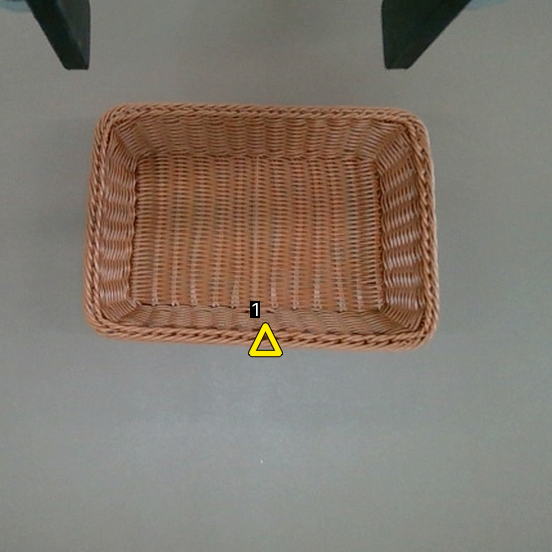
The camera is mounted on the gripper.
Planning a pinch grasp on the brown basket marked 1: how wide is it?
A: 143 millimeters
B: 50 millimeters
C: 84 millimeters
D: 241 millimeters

D

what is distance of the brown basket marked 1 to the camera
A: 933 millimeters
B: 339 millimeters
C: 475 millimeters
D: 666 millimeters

C

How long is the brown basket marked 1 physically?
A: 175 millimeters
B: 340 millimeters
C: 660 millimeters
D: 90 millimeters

B

